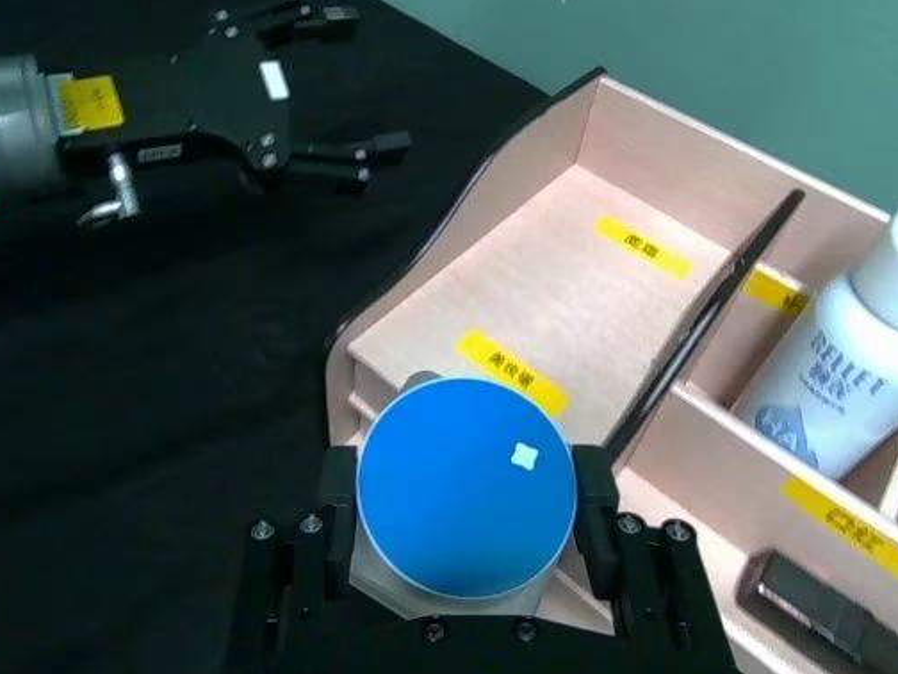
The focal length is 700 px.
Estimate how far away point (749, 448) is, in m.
0.245
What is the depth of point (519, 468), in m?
0.153
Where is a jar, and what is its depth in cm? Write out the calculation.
Pixel: (469, 487)
Endpoints: (357, 497), (576, 497)
Size in pixels = 576 - 357 = 219 px
True size: about 4.7 cm
Depth = focal length * true size / size in pixels = 700 * 4.7 / 219 = 15.0 cm
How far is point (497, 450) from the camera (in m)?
0.155
